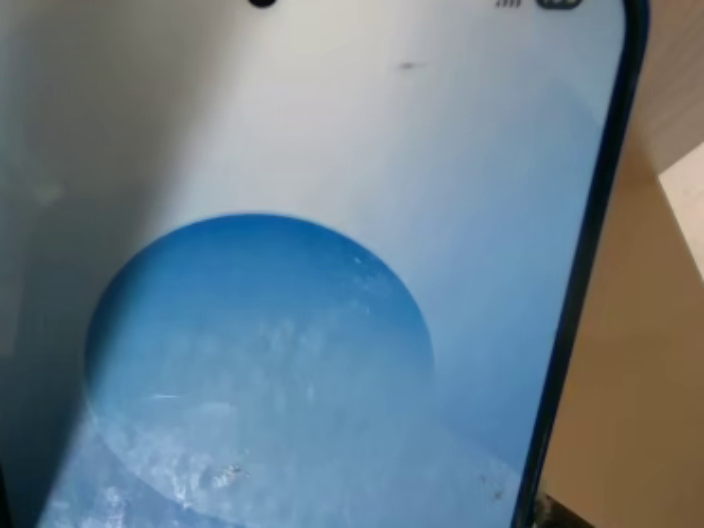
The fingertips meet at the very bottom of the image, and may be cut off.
How far apart are the fingertips and the phone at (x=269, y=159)?
a: 4cm
b: 6cm
b
